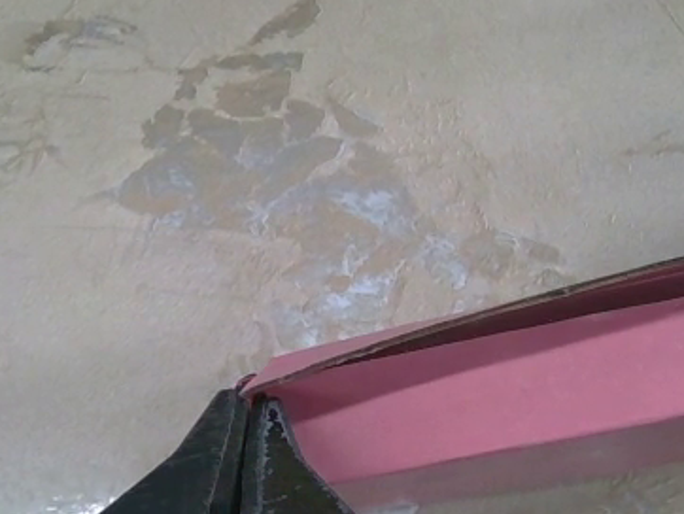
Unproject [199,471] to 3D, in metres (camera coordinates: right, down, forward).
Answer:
(-0.020, 0.030, 0.100)

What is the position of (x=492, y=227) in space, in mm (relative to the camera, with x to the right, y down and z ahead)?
(51, -10, 259)

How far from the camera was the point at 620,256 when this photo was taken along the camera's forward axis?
0.256m

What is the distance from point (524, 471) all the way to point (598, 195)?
12.5cm

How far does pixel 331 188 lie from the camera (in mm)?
265

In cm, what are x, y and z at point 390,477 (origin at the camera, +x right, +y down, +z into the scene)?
(1.0, 4.6, 15.2)

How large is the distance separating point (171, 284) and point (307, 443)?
0.383ft

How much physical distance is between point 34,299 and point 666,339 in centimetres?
19.3

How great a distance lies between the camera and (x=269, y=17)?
298 mm

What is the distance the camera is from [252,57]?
28.9cm

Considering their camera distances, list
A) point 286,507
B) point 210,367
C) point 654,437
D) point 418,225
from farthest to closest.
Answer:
point 418,225
point 210,367
point 654,437
point 286,507

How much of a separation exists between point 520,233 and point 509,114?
49mm

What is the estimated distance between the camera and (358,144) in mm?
273

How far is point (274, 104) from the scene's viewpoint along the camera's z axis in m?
0.280

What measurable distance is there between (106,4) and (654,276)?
0.241 meters

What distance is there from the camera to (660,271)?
0.157 metres

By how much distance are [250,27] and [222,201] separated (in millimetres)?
79

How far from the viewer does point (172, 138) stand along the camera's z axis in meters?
0.273

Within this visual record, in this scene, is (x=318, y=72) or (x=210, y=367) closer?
(x=210, y=367)

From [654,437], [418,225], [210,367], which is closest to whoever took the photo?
[654,437]

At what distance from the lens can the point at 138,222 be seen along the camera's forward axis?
258 millimetres

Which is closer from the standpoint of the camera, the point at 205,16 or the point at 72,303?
the point at 72,303
